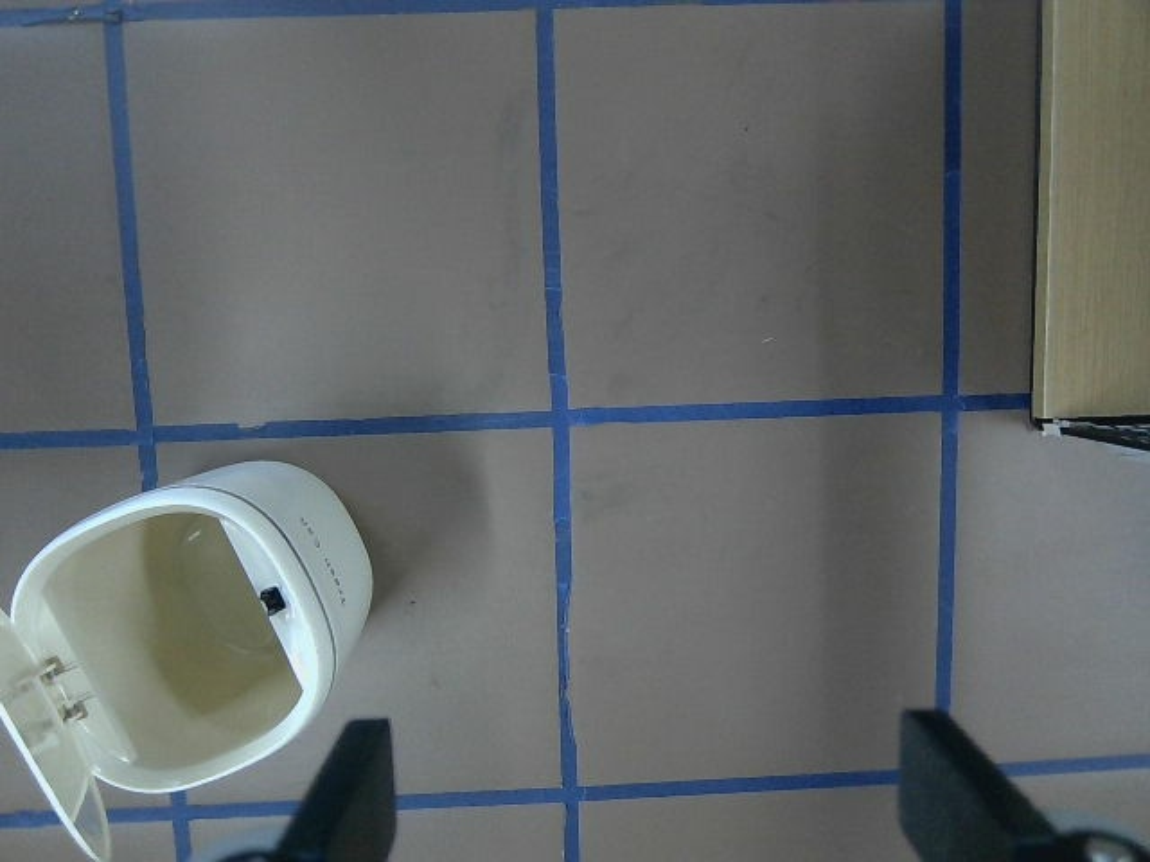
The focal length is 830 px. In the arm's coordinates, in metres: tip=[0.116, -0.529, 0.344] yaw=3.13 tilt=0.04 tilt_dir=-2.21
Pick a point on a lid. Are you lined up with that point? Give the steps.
Lid: pixel (33, 708)
Where the gripper would land: (586, 495)
Error right in the image ≈ -0.234 m
Error up in the image ≈ -0.062 m
Image right, in the arm's axes = (cos(yaw), sin(yaw)) = (cos(3.13), sin(3.13)) = (-1.000, 0.012)
Image up, in the arm's axes = (-sin(yaw), cos(yaw)) = (-0.012, -1.000)
Move = error right · image right + error up · image up = -0.234 · (-1.000, 0.012) + (-0.062) · (-0.012, -1.000) = (0.235, 0.059) m
New position = tip + move = (0.116, -0.529) + (0.235, 0.059) = (0.351, -0.470) m
Length of the move = √(0.235² + 0.059²) = 0.242 m
Lined up (within 0.02 m)? 0.242 ≥ 0.02, so no
